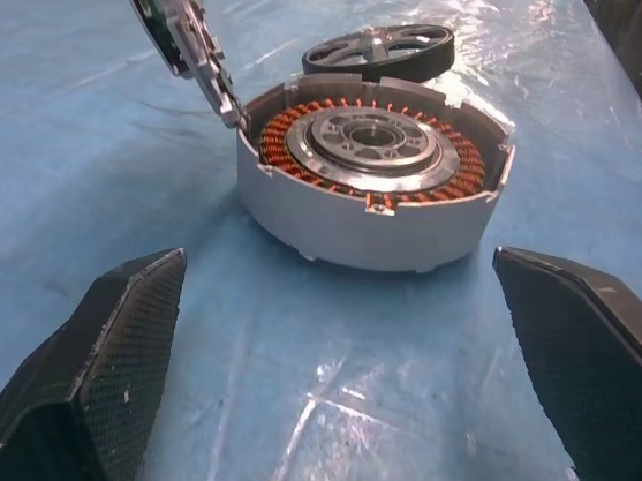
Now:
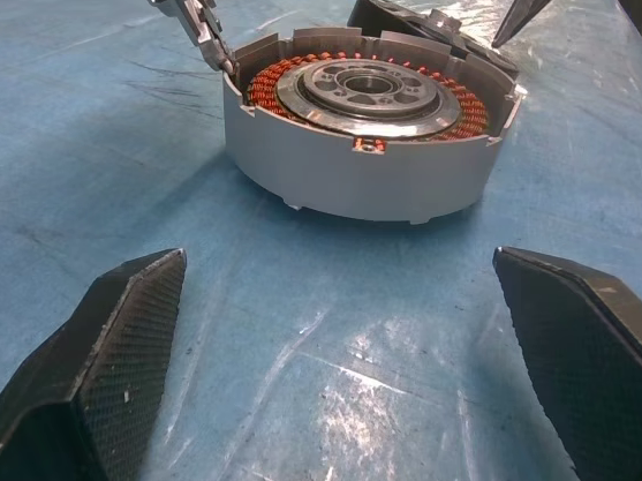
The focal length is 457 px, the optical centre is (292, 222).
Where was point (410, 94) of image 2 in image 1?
[413, 146]
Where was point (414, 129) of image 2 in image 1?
[418, 183]
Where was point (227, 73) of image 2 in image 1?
[242, 130]
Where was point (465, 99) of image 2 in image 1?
[461, 147]
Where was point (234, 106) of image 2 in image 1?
[251, 165]
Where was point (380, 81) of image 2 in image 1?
[384, 132]
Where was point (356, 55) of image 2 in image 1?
[357, 102]
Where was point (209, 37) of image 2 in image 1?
[229, 106]
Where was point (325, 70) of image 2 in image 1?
[331, 121]
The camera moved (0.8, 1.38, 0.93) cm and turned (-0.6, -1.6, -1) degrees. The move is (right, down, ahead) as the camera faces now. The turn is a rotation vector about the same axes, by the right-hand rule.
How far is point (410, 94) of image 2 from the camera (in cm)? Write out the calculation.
In image 1: (413, 146)
Lens distortion: small
Corrected for the turn = (413, 146) rotated by (0.6, 1.6, 1) degrees = (428, 143)
Parallax in y = 143 − 94 = 49 px
Pixels from centre = 143 − 222 = -79 px
Depth = (focal length × move down − pixels from centre × move ahead) ÷ parallax = (457 × 1.38 − (-79) × 0.93) ÷ 49 = (630.66 − (-73.47)) ÷ 49 = 704.13 ÷ 49 = 14.4 cm
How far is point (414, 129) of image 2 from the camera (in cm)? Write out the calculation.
In image 1: (418, 183)
Lens distortion: small
Corrected for the turn = (418, 183) rotated by (0.6, 1.6, 1) degrees = (433, 180)
Parallax in y = 180 − 129 = 51 px
Pixels from centre = 180 − 222 = -42 px
Depth = (focal length × move down − pixels from centre × move ahead) ÷ parallax = (457 × 1.38 − (-42) × 0.93) ÷ 51 = (630.66 − (-39.06)) ÷ 51 = 669.72 ÷ 51 = 13.1 cm
